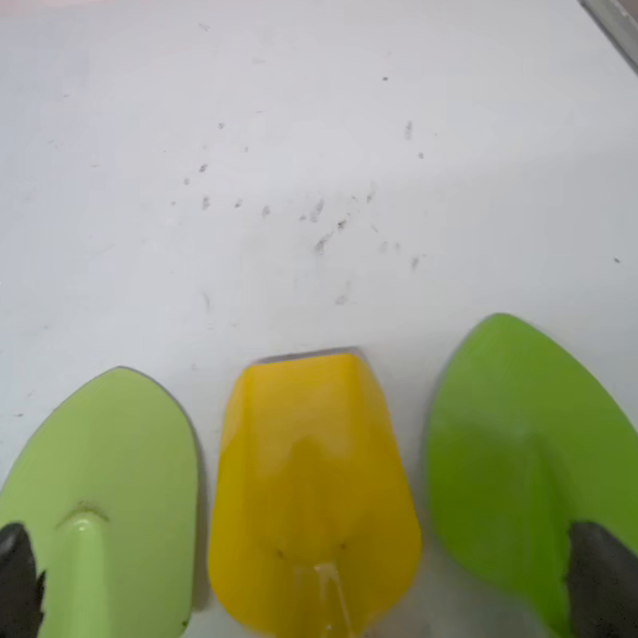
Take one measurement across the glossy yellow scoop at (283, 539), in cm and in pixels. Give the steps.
True size: about 6.5 cm
Opposite edges: (210, 539), (419, 539)
Size in the image = 419 - 210 = 209 px
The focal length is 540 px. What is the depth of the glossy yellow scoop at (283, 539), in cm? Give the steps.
Depth = focal length * true size / size in the image = 540 * 6.5 / 209 = 16.8 cm
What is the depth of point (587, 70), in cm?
33.4
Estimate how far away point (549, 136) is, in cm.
30.1
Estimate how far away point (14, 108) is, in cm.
35.5
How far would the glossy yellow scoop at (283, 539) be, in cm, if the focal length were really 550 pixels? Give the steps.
Depth = focal length * true size / size in the image = 550 * 6.5 / 209 = 17.1 cm
